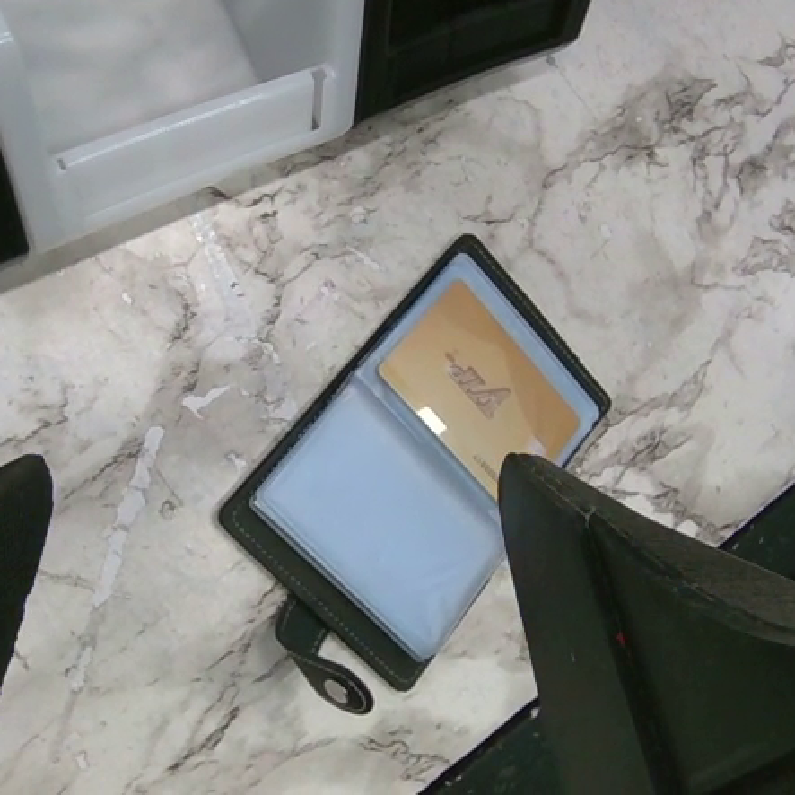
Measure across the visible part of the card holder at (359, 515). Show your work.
Real size ≈ 17.1 cm
Edge pixels: (279, 638), (552, 327)
Size in pixels = √((552 − 279)² + (638 − 327)²) = 414 px
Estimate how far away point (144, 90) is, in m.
0.277
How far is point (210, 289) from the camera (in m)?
0.284
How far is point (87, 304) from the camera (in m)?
0.266
